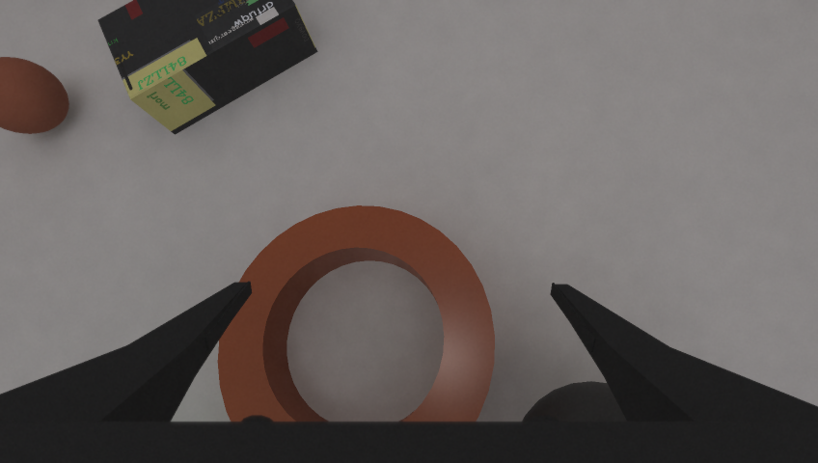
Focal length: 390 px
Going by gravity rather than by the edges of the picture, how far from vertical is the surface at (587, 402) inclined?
28°
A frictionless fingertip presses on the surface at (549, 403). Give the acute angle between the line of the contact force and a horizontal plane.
12°
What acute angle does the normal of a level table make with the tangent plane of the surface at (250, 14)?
90°
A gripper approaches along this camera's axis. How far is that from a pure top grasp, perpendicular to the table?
20°
